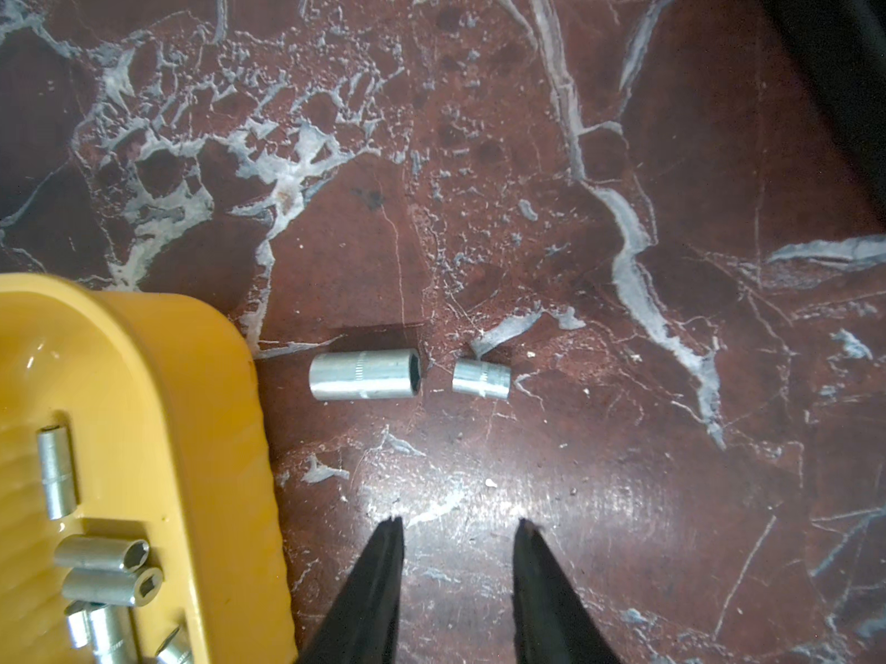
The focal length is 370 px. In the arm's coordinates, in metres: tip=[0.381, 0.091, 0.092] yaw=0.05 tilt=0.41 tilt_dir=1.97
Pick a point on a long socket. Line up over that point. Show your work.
Long socket: at (54, 441)
Going straight down, the gripper lands at: (480, 429)
Offset right in the image ≈ -0.230 m
Offset up in the image ≈ -0.019 m
Image right, in the arm's axes = (cos(yaw), sin(yaw)) = (cos(0.05), sin(0.05)) = (0.999, 0.050)
Image up, in the arm's axes = (-sin(yaw), cos(yaw)) = (-0.050, 0.999)
Move = offset right · image right + offset up · image up = -0.230 · (0.999, 0.050) + (-0.019) · (-0.050, 0.999) = (-0.229, -0.030) m
Target = tip + move = (0.381, 0.091) + (-0.229, -0.030) = (0.152, 0.061) m
Length of the move = √((-0.229)² + (-0.030)²) = 0.231 m
Already lined up (within 0.02 m)? 0.231 ≥ 0.02, so no
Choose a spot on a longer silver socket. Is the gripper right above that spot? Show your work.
Longer silver socket: at (371, 374)
Going straight down, the gripper lands at: (480, 429)
Offset right in the image ≈ -0.045 m
Offset up in the image ≈ 0.025 m
Image right, in the arm's axes = (cos(yaw), sin(yaw)) = (cos(0.05), sin(0.05)) = (0.999, 0.050)
Image up, in the arm's axes = (-sin(yaw), cos(yaw)) = (-0.050, 0.999)
Move = offset right · image right + offset up · image up = -0.045 · (0.999, 0.050) + 0.025 · (-0.050, 0.999) = (-0.046, 0.023) m
Target = tip + move = (0.381, 0.091) + (-0.046, 0.023) = (0.335, 0.114) m
Length of the move = √((-0.046)² + 0.023²) = 0.051 m
Lined up (within 0.02 m)? 0.051 ≥ 0.02, so no
